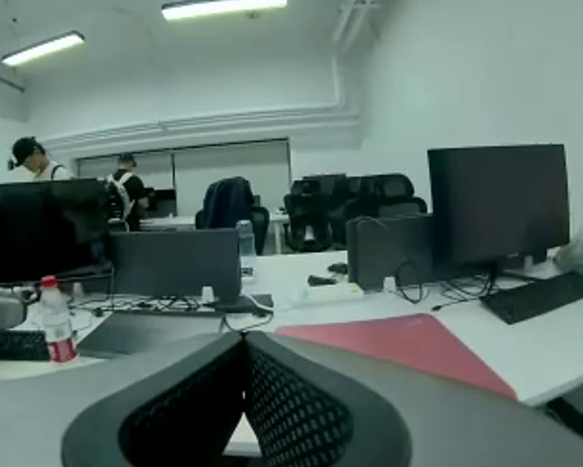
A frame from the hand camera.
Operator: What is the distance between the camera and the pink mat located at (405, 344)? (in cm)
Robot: 66.9 cm
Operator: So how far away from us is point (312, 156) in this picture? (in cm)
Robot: 391.9 cm
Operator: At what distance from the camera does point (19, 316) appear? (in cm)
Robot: 16.7 cm
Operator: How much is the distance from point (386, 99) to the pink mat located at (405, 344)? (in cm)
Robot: 288.7 cm
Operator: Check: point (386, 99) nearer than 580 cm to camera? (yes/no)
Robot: yes
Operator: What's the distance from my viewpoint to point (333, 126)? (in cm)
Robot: 376.8 cm
